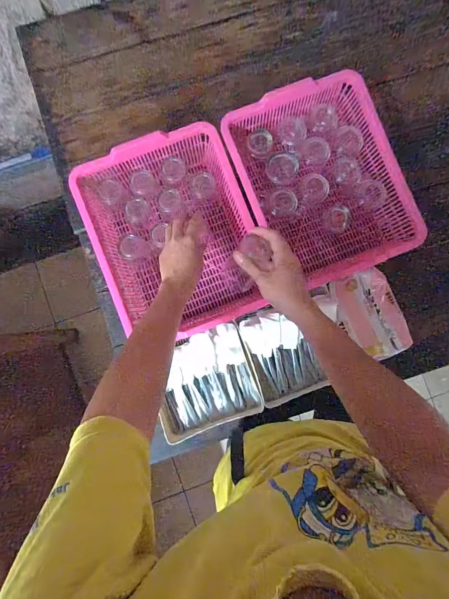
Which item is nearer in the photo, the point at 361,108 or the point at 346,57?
the point at 361,108

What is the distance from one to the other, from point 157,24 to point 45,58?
0.904ft

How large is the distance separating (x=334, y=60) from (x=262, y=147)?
12.56 inches

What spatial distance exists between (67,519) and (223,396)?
1.439ft

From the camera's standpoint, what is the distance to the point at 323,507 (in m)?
0.31

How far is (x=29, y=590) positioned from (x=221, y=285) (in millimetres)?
545

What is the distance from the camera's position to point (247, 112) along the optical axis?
622 mm

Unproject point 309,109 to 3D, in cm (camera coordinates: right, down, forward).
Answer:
(17.4, -38.6, 62.7)

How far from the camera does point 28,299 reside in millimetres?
1384

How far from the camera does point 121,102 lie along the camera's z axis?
736mm

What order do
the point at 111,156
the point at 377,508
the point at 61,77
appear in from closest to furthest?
the point at 377,508 → the point at 111,156 → the point at 61,77

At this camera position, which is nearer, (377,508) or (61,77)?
(377,508)

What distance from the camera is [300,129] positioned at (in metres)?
0.64

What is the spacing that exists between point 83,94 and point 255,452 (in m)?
0.86

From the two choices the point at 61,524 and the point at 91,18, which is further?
the point at 91,18

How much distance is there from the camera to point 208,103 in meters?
0.75

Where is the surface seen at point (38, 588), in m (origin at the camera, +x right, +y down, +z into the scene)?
(-0.128, 0.199, 0.209)

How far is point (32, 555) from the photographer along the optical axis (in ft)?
0.75

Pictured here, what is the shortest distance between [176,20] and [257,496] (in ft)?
3.24

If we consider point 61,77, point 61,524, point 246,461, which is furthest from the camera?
point 61,77

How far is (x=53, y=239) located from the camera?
1.45 m

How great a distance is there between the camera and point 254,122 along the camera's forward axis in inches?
24.79

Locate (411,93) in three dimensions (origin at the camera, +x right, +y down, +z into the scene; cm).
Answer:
(39.7, -43.6, 65.0)
